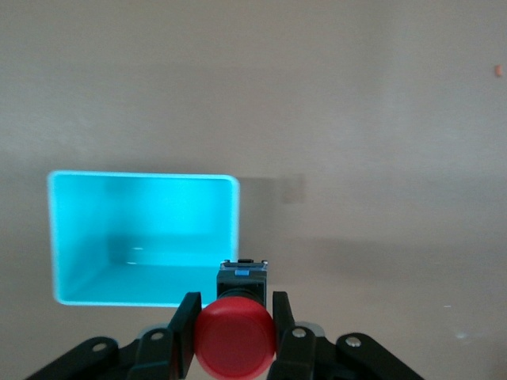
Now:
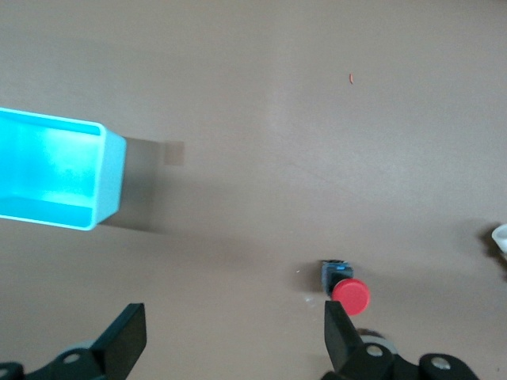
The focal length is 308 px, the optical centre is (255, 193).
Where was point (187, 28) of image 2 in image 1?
[294, 34]
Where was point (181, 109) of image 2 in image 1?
[296, 135]
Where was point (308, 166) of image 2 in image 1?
[452, 184]
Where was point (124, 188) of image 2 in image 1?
[237, 236]
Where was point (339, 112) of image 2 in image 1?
[485, 114]
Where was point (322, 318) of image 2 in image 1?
[479, 355]
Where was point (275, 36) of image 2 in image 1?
[402, 31]
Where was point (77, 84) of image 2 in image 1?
[166, 120]
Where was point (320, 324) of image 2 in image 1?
[477, 362]
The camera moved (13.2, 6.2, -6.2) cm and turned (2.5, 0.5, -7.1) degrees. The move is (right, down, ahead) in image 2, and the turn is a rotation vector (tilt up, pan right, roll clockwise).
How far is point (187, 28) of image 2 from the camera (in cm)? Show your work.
Match in image 1: (294, 34)
Lens distortion: small
With the camera's turn undone = (294, 34) rotated by (-2.5, -0.5, 7.1) degrees = (309, 57)
Disparity in x = 309 - 187 = 122 px
Pixels from centre = 309 - 255 = 54 px
Depth = (focal length * move right - pixels from centre * move ahead) / disparity = (308 * 13.2 - 54 * (-6.2)) / 122 = (4065.6 - (-334.8)) / 122 = 4400.4 / 122 = 36.1 cm
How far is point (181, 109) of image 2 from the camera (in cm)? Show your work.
Match in image 1: (296, 135)
Lens distortion: small
With the camera's turn undone = (296, 135) rotated by (-2.5, -0.5, 7.1) degrees = (299, 154)
Disparity in x = 299 - 181 = 118 px
Pixels from centre = 299 - 255 = 44 px
Depth = (focal length * move right - pixels from centre * move ahead) / disparity = (308 * 13.2 - 44 * (-6.2)) / 118 = (4065.6 - (-272.8)) / 118 = 4338.4 / 118 = 36.8 cm
